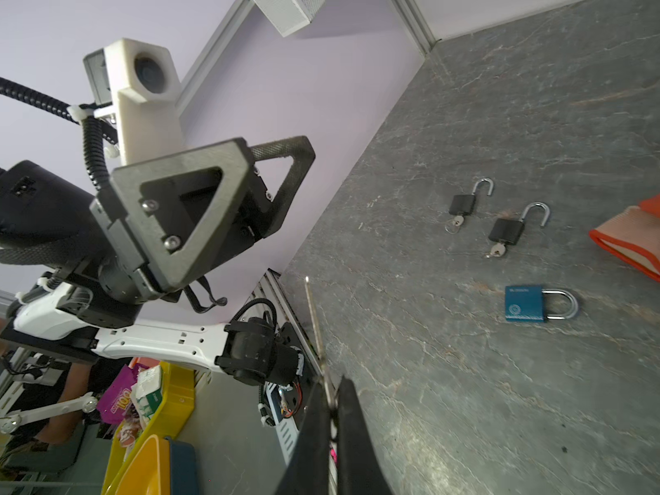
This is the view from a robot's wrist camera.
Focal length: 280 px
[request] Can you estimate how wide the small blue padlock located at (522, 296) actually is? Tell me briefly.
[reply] The small blue padlock located at (522, 296) is roughly 3.4 cm across.
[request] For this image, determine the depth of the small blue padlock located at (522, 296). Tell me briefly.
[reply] The camera sees the small blue padlock located at (522, 296) at a depth of 30.2 cm.
